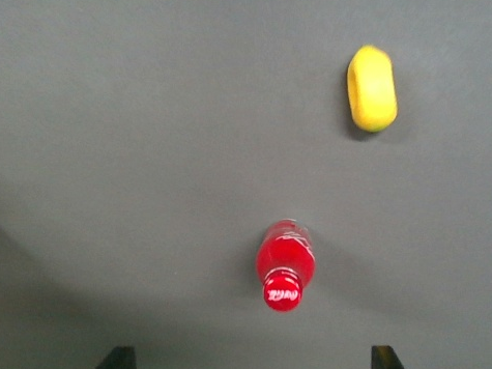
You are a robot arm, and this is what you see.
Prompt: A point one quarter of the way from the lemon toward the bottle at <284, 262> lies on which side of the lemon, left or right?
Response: Left.

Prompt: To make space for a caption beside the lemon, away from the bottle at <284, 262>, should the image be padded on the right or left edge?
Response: Right.

